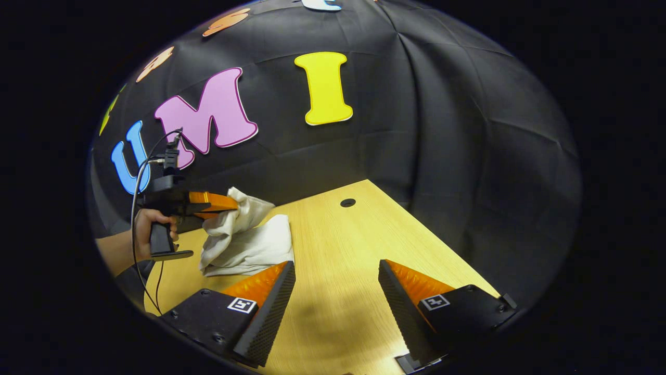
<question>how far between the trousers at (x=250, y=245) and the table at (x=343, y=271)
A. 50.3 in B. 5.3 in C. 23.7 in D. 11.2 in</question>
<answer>D</answer>
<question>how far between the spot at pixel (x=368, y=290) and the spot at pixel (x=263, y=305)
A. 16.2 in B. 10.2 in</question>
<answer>B</answer>
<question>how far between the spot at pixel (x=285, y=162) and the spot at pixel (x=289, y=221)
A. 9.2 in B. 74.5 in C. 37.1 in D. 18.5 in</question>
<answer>A</answer>
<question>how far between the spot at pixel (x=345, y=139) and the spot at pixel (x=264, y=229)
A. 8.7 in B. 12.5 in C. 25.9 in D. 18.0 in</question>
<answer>D</answer>
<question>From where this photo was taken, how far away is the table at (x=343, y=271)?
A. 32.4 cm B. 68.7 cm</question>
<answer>A</answer>
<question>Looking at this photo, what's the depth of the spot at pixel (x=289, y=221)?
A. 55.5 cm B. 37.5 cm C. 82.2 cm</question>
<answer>A</answer>
